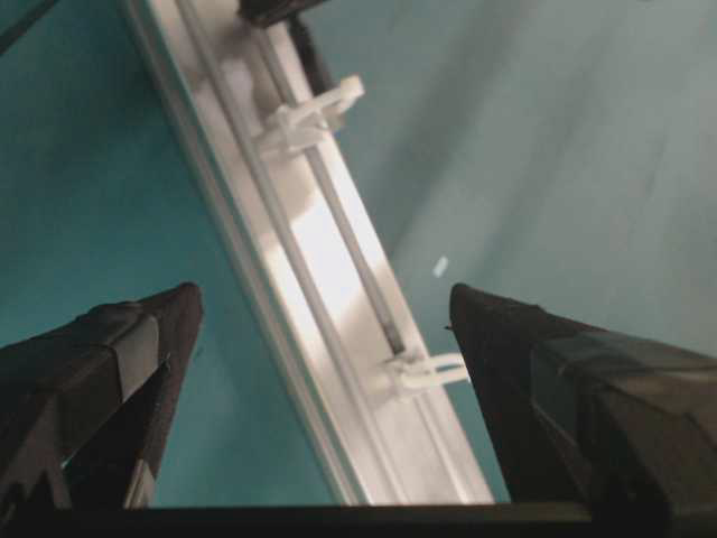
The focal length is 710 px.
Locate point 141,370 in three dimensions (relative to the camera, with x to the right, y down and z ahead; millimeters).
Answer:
(-35, 19, 123)

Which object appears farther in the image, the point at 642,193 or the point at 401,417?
the point at 642,193

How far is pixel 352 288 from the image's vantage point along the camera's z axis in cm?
31.4

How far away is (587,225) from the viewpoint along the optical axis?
44.6 centimetres

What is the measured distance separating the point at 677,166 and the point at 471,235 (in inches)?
8.30

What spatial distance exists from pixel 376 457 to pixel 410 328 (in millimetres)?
60

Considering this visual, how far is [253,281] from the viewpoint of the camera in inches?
12.04

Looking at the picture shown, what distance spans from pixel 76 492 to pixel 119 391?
23 millimetres

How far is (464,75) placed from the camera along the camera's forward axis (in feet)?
1.39

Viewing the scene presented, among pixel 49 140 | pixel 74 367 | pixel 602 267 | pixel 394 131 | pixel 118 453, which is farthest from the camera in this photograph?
pixel 602 267

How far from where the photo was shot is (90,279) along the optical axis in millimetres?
288

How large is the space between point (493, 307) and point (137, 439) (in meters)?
0.07

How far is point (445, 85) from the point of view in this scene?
41.5 cm

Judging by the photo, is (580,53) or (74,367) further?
(580,53)

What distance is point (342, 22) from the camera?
1.266ft

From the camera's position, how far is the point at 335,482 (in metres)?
0.31

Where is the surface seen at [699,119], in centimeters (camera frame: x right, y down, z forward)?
(27.5, -10.9, 54.0)

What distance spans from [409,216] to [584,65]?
0.661 feet

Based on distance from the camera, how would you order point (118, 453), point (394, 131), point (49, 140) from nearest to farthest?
point (118, 453) → point (49, 140) → point (394, 131)

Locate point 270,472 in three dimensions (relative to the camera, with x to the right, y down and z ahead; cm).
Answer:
(-3.1, 9.1, 30.6)

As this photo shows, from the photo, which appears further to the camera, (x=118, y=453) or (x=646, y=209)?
(x=646, y=209)

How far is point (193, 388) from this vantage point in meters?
0.30

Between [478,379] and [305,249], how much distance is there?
0.538 ft
